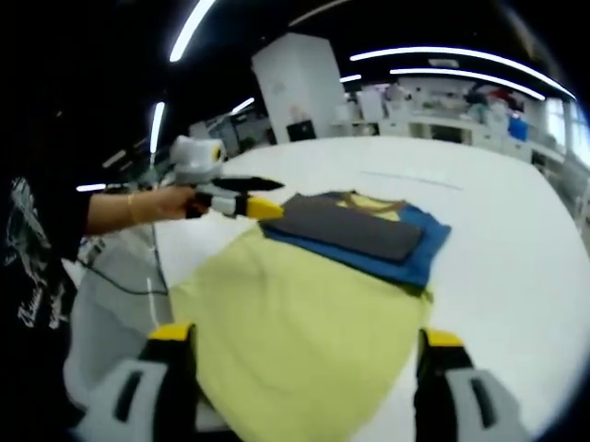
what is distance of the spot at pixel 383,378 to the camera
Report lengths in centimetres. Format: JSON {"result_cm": 13.1}
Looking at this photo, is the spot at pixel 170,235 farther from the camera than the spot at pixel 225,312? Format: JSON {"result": true}
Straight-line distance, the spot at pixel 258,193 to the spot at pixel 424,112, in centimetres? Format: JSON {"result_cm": 235.7}
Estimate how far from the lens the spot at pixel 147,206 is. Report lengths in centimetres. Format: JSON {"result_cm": 24.4}
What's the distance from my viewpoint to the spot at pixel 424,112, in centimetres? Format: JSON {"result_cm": 163.4}
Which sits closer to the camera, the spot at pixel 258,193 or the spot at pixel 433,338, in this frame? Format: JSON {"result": "spot at pixel 433,338"}
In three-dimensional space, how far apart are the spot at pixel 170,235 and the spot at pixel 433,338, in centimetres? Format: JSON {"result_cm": 72.1}
